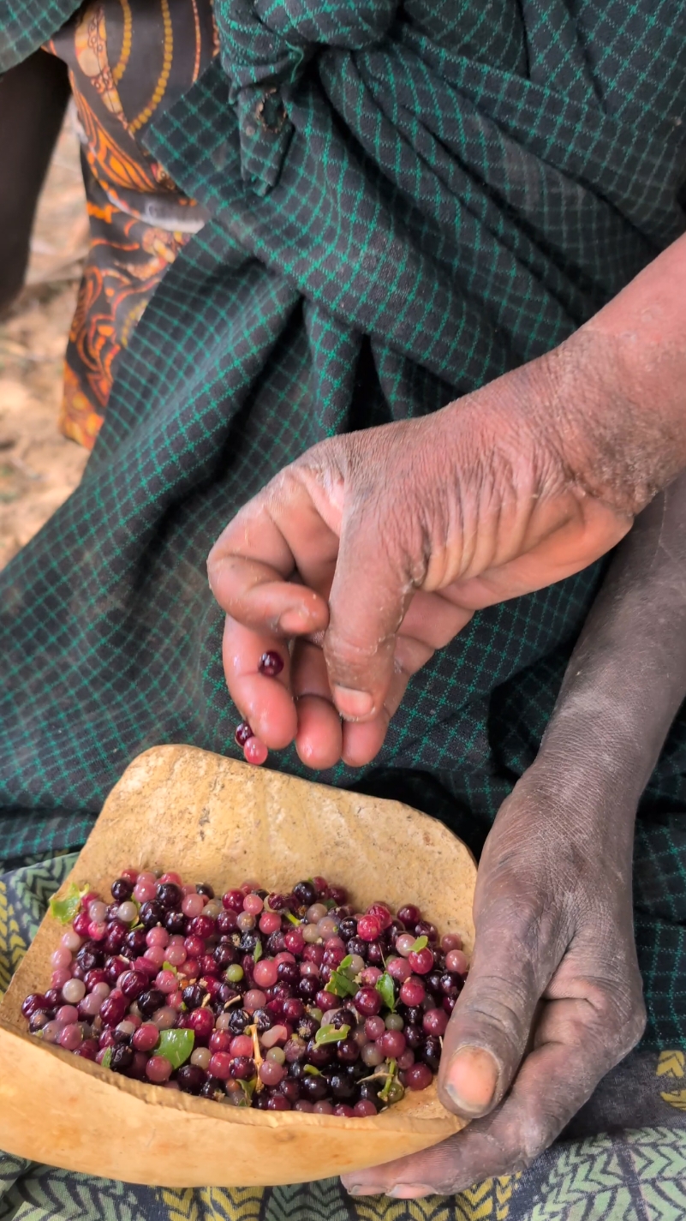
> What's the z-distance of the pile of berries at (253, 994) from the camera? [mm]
486
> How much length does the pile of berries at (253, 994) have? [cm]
15.5
